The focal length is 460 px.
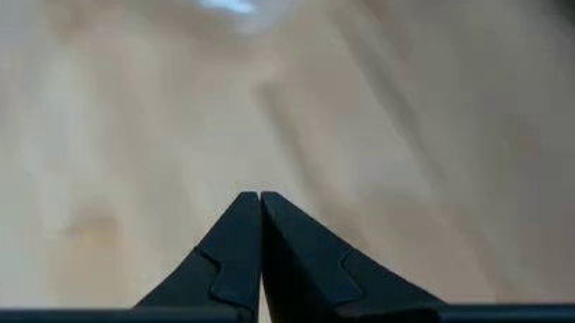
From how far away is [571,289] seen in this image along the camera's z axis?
6.24 inches

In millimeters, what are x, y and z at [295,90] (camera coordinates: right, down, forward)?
(3, -29, 189)

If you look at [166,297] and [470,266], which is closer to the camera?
[166,297]

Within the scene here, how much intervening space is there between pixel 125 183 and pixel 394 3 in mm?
140

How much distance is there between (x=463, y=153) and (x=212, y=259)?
0.405 ft

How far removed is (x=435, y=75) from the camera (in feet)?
0.57

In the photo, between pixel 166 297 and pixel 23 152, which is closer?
pixel 166 297

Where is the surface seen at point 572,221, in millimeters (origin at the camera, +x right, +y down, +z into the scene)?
(89, 19, 160)

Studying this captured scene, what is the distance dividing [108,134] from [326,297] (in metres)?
0.18

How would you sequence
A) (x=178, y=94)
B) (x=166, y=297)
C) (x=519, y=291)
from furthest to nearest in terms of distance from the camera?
(x=178, y=94), (x=519, y=291), (x=166, y=297)

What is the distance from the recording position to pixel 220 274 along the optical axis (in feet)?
0.22

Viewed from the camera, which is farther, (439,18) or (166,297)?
(439,18)

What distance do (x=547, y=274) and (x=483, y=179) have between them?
35mm

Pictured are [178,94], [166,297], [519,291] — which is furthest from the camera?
[178,94]

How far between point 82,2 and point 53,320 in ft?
0.76

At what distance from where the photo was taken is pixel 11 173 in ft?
0.76

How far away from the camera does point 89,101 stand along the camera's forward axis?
0.22 metres

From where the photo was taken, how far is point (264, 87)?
7.60 inches

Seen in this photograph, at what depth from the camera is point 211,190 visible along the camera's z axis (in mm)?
196

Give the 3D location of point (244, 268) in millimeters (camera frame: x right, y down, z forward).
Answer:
(-7, 16, 69)

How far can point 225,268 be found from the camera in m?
0.07

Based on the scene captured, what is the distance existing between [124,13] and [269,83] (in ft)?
0.29

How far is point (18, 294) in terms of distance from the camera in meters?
0.22
